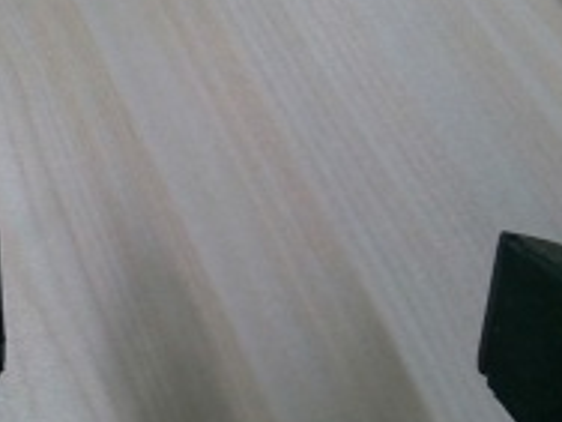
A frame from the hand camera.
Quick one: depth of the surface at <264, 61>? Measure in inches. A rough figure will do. 6 inches
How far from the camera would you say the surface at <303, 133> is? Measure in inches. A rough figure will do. 6 inches
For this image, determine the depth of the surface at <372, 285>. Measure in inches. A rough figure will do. 5 inches
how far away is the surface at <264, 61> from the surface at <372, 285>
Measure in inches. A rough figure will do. 2 inches
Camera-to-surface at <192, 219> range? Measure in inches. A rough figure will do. 6 inches
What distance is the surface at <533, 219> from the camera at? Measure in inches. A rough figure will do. 6 inches
